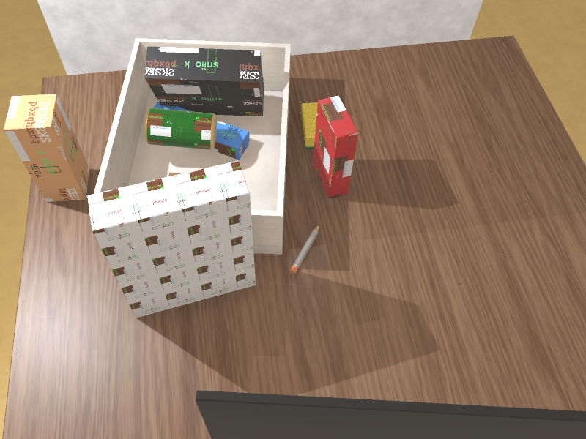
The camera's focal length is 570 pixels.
Let me check the distance from the box seen at (47, 146) to the can seen at (180, 129). (Unit: centimeters) Answer in JSON.
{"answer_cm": 22.0}
What is the depth value of the box seen at (47, 146)? (Unit: centimeters) Answer in JSON.
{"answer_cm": 91.8}
So how far away from us is the can seen at (180, 129) in this picture? (Unit: centimeters) Answer in JSON.
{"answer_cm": 101.2}
How do the spot at pixel (173, 259) and the spot at pixel (206, 136) compare, which is closer to the camera? Answer in JSON.
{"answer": "spot at pixel (173, 259)"}
